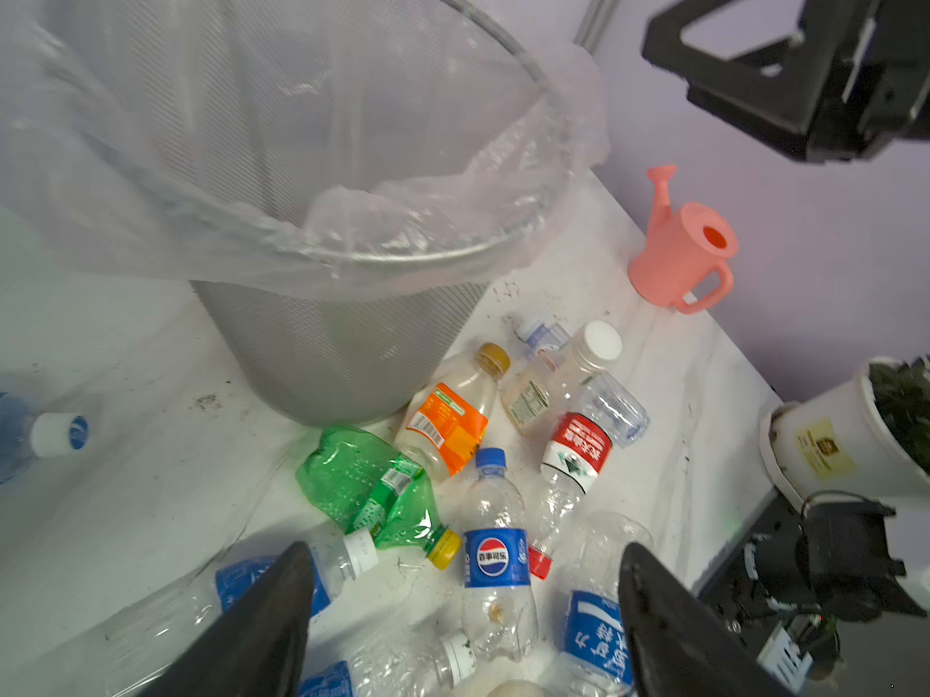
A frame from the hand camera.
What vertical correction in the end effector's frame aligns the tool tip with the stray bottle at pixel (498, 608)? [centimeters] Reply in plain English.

The TCP, moving up or down in the gripper's frame to center on the stray bottle at pixel (498, 608), needs to go 23.4 cm down.

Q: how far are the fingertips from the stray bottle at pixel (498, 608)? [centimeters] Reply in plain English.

Distance from the fingertips to the stray bottle at pixel (498, 608): 27.0 cm.

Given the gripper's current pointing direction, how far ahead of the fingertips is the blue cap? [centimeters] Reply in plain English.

Looking down the gripper's axis, the fingertips are behind the blue cap by 23.9 cm.

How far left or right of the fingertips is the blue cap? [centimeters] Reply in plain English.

Compared with the fingertips, the blue cap sits off to the side by 2.3 cm to the right.

